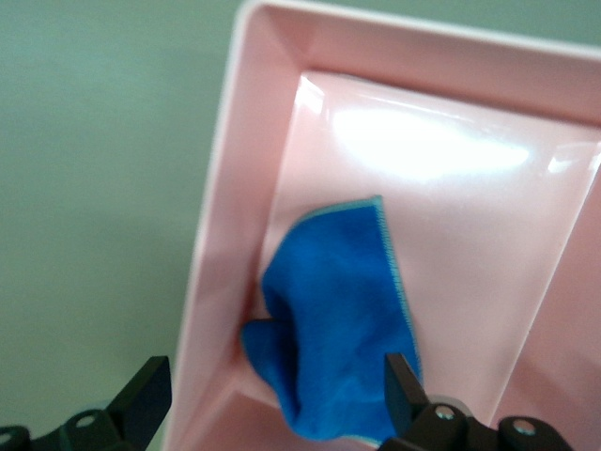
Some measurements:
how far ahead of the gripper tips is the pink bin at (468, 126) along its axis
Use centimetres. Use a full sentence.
Along the gripper's pointing direction, the pink bin at (468, 126) lies ahead of the fingertips by 11.2 cm.
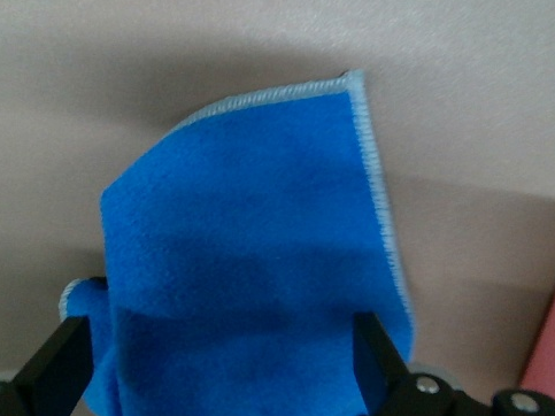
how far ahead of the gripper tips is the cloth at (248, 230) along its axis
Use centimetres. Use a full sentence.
Along the gripper's pointing direction, the cloth at (248, 230) lies ahead of the fingertips by 0.5 cm.
